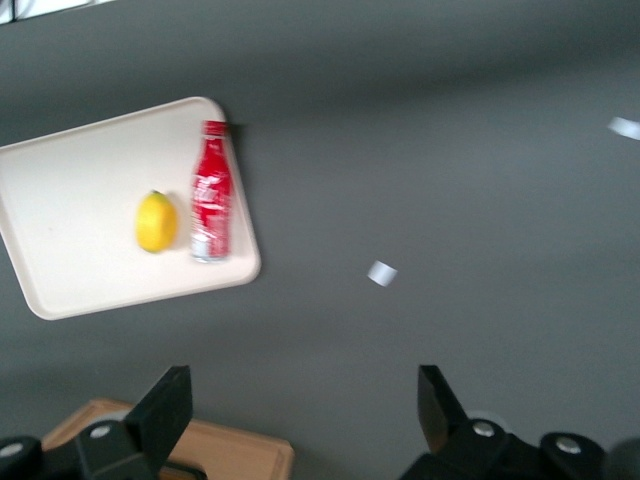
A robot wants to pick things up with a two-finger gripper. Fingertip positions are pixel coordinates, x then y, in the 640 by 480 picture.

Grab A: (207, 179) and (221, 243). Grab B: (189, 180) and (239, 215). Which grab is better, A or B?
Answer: B

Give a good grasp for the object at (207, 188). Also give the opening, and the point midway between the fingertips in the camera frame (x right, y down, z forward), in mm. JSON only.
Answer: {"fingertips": [[190, 190], [239, 198]], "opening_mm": 70, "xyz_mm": [-151, -64, 530]}

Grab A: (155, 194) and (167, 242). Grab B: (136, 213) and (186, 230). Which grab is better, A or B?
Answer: B

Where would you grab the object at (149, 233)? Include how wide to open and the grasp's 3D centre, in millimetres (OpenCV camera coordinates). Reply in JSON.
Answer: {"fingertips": [[140, 196], [182, 243]], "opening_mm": 87, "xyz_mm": [-229, -29, 539]}

